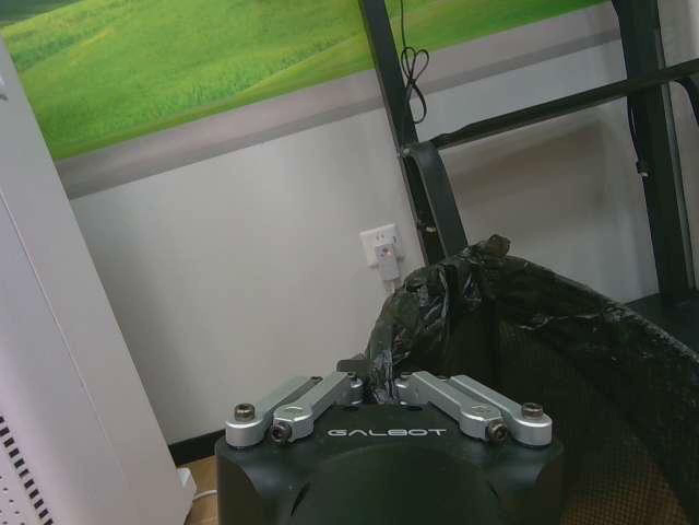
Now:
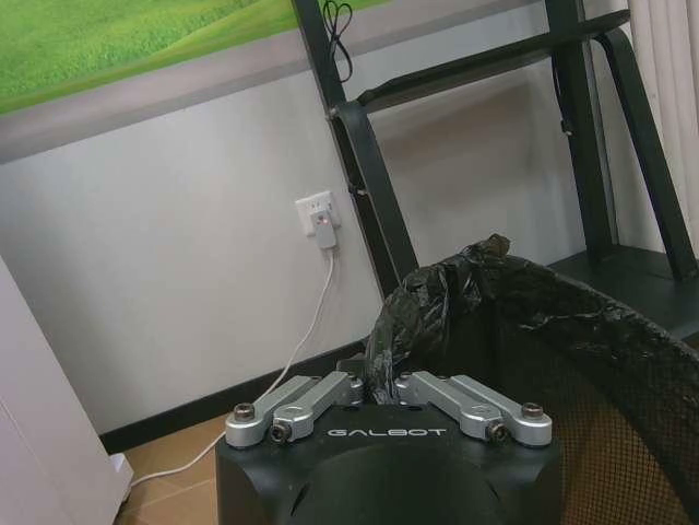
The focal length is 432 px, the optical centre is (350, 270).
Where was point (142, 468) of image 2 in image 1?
[203, 483]
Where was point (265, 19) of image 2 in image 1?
[343, 60]
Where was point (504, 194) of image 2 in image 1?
[571, 232]
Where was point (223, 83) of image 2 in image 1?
[299, 120]
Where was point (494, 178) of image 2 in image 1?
[561, 216]
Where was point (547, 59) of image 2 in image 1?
[623, 98]
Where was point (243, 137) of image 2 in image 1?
[315, 170]
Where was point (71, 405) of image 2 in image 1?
[149, 419]
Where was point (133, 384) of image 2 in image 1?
[198, 400]
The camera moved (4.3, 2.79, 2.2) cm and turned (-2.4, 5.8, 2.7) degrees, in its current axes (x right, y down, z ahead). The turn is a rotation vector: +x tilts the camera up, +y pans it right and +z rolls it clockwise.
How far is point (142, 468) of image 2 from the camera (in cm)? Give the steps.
Match in image 1: (203, 483)
Lens distortion: small
Corrected for the turn = (203, 483) rotated by (2.4, -5.8, -2.7) degrees = (166, 477)
Parallax in x = 166 - 142 = 24 px
Pixels from centre = 166 - 350 = -184 px
Depth = (focal length * move right - pixels from centre * move ahead) / parallax = (432 * 4.3 - (-184) * 2.2) / 24 = (1857.6 - (-404.8)) / 24 = 2262.4 / 24 = 94.3 cm
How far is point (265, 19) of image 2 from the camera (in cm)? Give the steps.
Match in image 1: (343, 60)
Lens distortion: small
Corrected for the turn = (343, 60) rotated by (2.4, -5.8, -2.7) degrees = (288, 37)
Parallax in x = 288 - 265 = 23 px
Pixels from centre = 288 - 350 = -62 px
Depth = (focal length * move right - pixels from centre * move ahead) / parallax = (432 * 4.3 - (-62) * 2.2) / 23 = (1857.6 - (-136.4)) / 23 = 1994 / 23 = 86.7 cm
